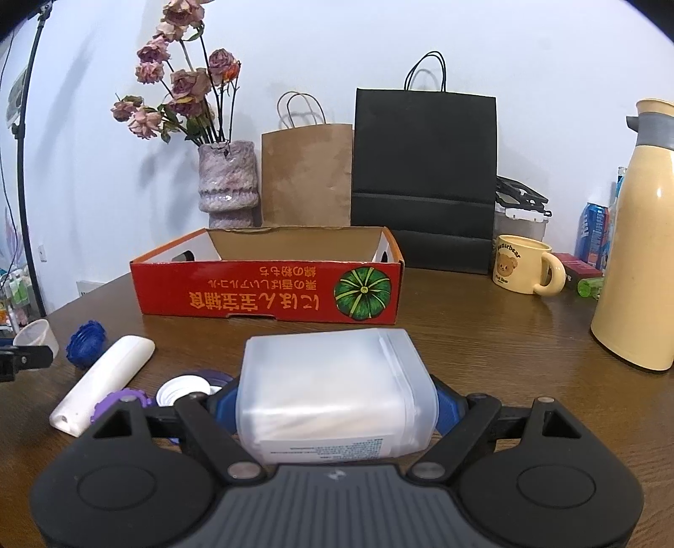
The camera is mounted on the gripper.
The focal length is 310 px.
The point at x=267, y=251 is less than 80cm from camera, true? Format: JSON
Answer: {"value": true}
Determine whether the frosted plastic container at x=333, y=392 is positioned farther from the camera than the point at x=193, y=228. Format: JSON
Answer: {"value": false}
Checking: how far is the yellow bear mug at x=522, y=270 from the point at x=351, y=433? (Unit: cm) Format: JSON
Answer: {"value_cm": 44}
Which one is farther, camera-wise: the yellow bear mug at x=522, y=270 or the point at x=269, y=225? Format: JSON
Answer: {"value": "point at x=269, y=225"}
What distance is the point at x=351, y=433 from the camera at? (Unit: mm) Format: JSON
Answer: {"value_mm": 94}
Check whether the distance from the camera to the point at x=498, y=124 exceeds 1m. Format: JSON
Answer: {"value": false}
